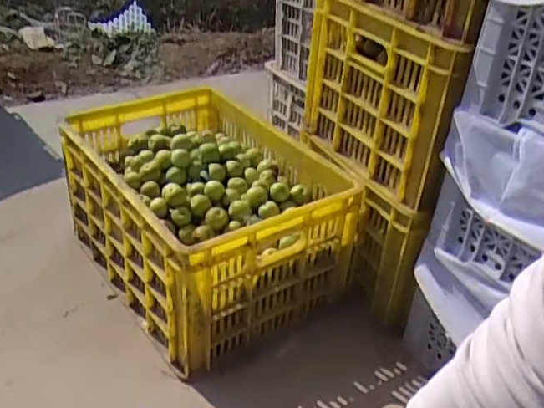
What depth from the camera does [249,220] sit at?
3.546 feet

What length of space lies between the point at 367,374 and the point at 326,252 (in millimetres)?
225

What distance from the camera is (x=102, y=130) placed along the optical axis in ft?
4.159

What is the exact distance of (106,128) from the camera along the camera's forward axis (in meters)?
1.263

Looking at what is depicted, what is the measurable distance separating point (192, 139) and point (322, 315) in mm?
447

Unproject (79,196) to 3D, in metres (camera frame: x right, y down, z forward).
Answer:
(-0.392, -0.016, 1.223)

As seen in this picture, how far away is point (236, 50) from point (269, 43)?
0.476 feet

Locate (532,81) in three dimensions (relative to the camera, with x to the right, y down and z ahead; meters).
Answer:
(0.323, -0.152, 0.754)

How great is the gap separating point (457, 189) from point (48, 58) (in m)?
1.799

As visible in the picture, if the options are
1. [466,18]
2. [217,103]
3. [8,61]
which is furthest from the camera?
[8,61]

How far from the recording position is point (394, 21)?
3.039 ft

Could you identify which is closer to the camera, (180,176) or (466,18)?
(466,18)

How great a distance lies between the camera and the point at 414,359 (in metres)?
1.079

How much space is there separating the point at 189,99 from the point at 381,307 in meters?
0.630

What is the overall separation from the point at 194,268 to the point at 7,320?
1.431ft

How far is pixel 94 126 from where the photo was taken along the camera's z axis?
124.9 cm

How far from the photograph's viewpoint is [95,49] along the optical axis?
2.319m

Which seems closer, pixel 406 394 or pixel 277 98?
pixel 406 394

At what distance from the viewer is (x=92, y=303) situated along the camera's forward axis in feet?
3.834

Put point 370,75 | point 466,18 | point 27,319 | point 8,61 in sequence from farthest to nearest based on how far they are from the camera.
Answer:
point 8,61
point 27,319
point 370,75
point 466,18

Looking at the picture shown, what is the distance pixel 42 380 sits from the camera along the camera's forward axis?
1.004 m

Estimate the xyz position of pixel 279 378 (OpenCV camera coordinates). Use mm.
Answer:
(13, 299, 1035)

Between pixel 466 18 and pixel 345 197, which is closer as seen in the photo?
pixel 466 18
